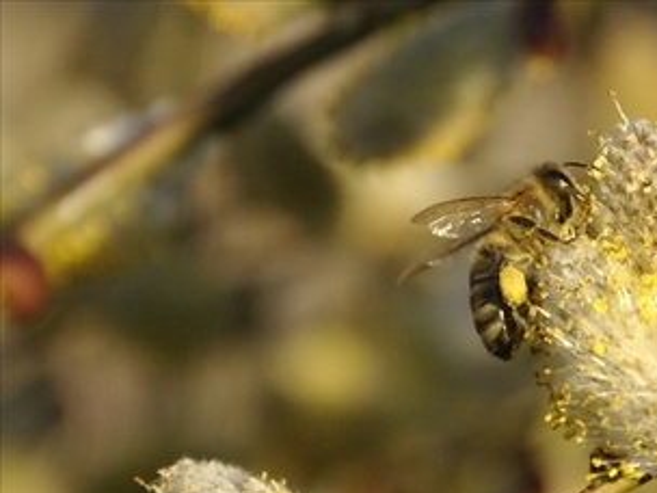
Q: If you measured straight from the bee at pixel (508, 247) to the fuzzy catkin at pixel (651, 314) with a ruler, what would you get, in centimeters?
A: 2.6 cm.
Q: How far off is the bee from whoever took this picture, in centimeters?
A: 21.1 cm.
